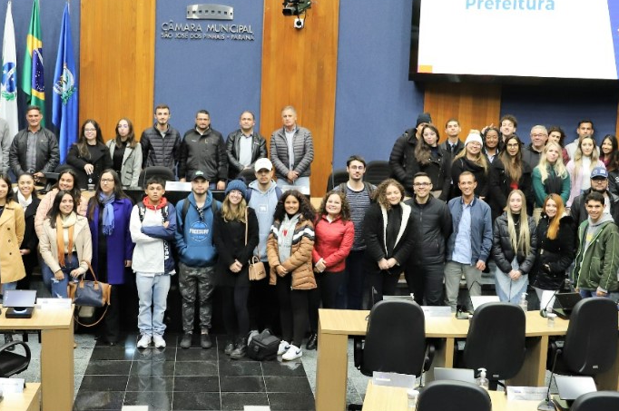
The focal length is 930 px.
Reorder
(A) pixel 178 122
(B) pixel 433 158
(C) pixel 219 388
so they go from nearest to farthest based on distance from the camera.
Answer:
(C) pixel 219 388, (B) pixel 433 158, (A) pixel 178 122

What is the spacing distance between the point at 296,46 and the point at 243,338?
4.30m

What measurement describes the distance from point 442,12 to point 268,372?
5162 millimetres

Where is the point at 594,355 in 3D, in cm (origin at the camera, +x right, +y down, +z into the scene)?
(215, 113, 714)

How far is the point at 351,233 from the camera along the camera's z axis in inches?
330

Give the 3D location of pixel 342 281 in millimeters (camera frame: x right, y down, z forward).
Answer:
(307, 712, 8709)

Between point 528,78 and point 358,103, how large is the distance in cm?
205

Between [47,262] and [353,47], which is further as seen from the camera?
[353,47]

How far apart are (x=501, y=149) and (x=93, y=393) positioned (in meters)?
4.78

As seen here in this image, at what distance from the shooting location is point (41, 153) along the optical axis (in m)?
10.0

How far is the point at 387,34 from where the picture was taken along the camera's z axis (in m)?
11.4

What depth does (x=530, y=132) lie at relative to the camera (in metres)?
10.7

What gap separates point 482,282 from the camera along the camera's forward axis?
10018 millimetres

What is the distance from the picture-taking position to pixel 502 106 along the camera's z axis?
11.3 meters

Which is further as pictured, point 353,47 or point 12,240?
point 353,47

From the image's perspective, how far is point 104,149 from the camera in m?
9.97

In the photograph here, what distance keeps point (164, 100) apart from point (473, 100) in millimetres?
3802

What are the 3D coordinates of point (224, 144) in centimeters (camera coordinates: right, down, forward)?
(-95, -68, 1028)

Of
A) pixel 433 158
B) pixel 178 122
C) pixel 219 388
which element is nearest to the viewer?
pixel 219 388

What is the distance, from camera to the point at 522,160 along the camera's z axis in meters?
9.48

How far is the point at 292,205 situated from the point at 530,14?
4325 millimetres

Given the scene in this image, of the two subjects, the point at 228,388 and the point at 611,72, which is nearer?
the point at 228,388

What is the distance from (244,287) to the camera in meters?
8.50
